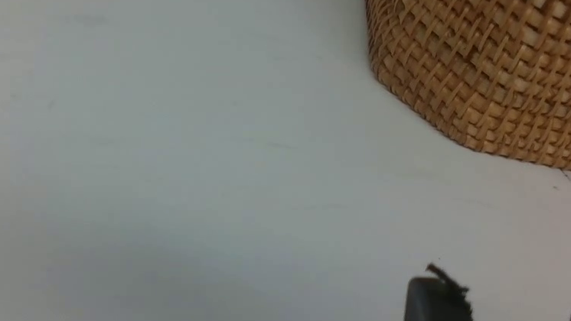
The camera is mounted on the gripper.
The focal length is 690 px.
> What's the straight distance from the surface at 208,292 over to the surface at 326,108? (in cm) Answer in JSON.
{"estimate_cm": 11.3}
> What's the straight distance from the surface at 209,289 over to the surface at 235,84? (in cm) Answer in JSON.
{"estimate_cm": 10.5}
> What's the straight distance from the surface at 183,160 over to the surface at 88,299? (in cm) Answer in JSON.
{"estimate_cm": 6.9}
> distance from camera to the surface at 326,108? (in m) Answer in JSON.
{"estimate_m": 0.305}
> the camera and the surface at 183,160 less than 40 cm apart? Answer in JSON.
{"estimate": true}
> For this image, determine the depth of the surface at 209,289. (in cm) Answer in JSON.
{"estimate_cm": 22.5}
